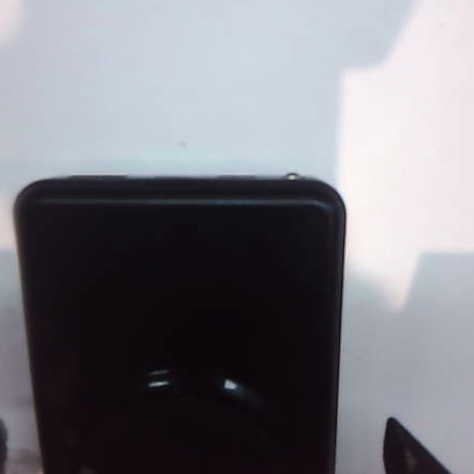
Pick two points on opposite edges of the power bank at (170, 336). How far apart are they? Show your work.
Real span ≈ 6.9 cm
Edge pixels: (27, 336), (339, 336)
Apparent span = 339 - 27 = 312 px
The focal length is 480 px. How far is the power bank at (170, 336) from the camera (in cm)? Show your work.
Distance from the camera = focal length × real span / apparent span = 480 × 6.9 / 312 = 10.6 cm
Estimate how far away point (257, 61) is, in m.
0.11
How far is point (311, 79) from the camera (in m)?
0.11
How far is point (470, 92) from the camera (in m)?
0.11
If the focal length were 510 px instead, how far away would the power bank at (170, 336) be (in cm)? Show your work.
Distance from the camera = focal length × real span / apparent span = 510 × 6.9 / 312 = 11.3 cm
